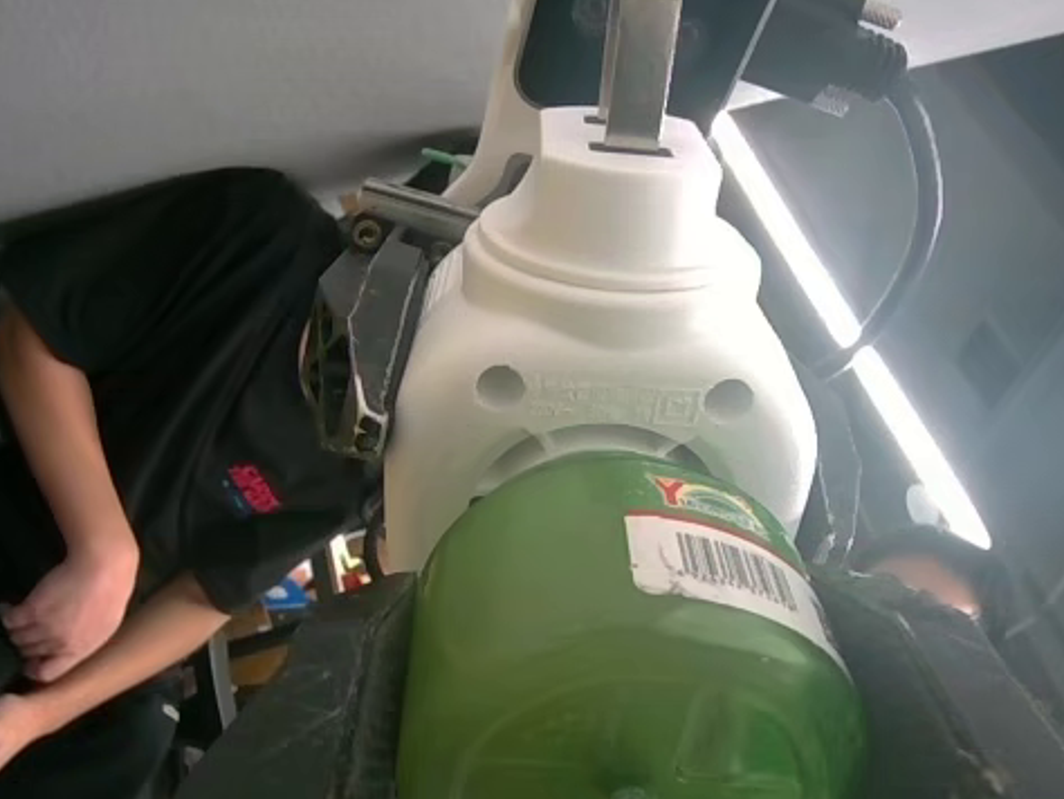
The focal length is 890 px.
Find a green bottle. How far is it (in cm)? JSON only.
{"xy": [631, 744], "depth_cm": 7.2}
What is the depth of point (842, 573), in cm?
8.6
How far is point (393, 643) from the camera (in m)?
0.081
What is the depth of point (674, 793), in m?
0.075
